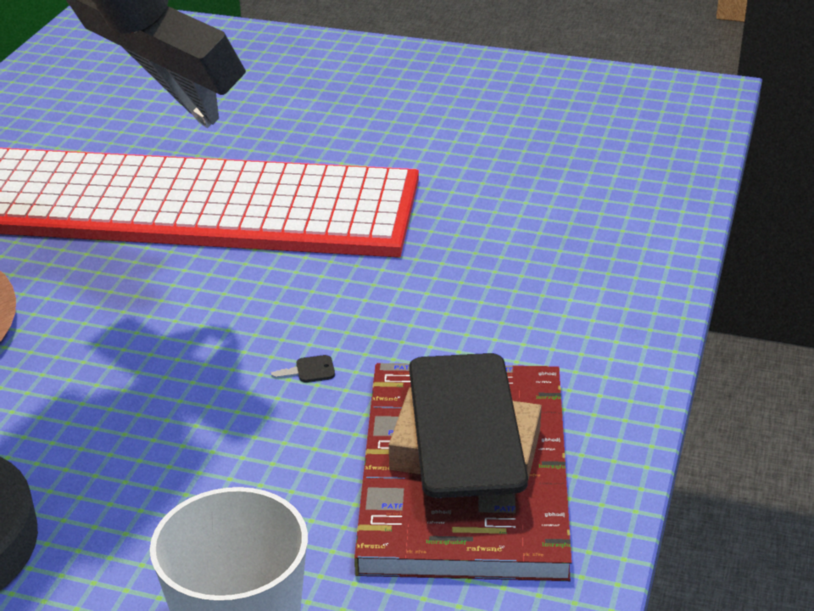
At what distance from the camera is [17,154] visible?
132.5 cm

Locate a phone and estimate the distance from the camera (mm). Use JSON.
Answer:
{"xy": [466, 426], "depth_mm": 949}

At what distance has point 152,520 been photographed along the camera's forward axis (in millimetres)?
950

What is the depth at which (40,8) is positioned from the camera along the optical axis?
7.865ft

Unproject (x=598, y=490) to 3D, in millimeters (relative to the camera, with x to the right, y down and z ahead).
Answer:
(131, 127, 968)

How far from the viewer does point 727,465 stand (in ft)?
6.339

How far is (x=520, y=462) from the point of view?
3.014 feet

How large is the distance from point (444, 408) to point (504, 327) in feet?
0.569

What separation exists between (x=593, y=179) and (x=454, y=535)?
496mm

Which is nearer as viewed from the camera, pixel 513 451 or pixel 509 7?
pixel 513 451

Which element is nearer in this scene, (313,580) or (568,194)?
(313,580)

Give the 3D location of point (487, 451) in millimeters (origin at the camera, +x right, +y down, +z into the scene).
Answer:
(52, 96, 928)

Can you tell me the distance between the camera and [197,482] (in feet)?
3.216

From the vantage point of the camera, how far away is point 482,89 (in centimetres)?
145.7

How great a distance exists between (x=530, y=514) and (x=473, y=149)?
516 millimetres

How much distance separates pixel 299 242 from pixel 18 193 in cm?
27.0

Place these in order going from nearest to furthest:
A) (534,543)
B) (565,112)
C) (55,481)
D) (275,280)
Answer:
(534,543)
(55,481)
(275,280)
(565,112)

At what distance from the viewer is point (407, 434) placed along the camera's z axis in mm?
956
